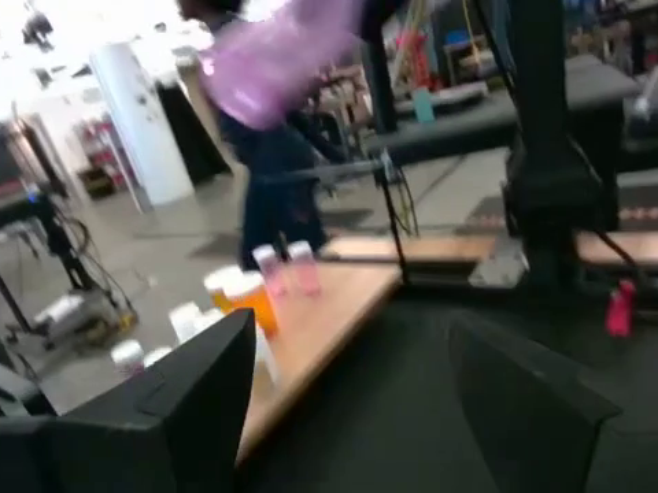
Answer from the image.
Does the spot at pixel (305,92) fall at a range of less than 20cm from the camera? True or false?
True.
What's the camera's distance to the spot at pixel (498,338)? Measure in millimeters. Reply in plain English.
The spot at pixel (498,338) has a depth from the camera of 87mm.
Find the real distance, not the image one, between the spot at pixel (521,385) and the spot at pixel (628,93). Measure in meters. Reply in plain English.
A straight line from the spot at pixel (521,385) to the spot at pixel (628,93) would be 0.790m long.
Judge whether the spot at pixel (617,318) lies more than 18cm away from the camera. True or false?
True.
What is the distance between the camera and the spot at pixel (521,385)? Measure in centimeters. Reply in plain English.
From where the picture was taken, the spot at pixel (521,385) is about 7.5cm away.
